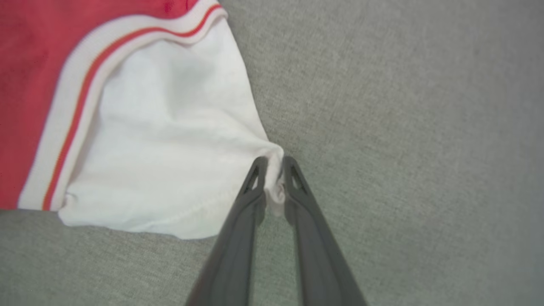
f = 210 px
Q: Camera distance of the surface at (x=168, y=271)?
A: approximately 4.6in
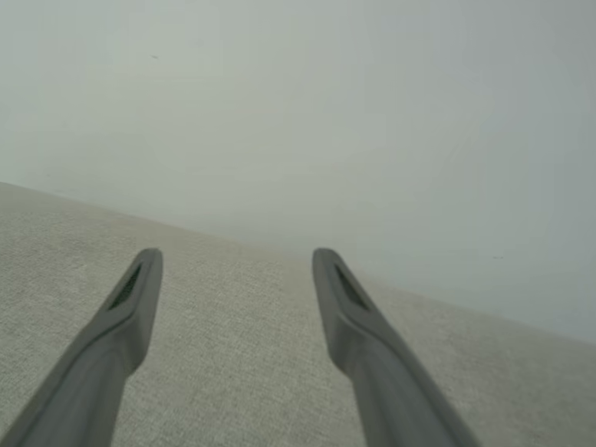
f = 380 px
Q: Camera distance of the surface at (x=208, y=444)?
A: approximately 6.0in
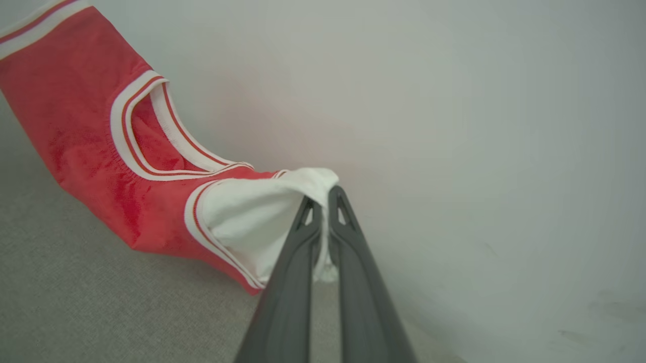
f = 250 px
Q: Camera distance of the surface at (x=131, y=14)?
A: approximately 16.7in
